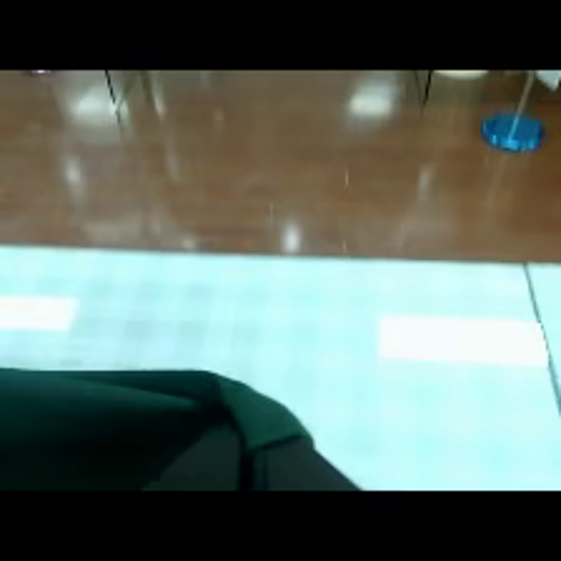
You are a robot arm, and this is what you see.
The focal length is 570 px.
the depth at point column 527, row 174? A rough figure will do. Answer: 91 cm
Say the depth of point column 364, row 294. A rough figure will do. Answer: 79 cm
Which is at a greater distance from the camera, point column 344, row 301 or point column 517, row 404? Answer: Point column 344, row 301
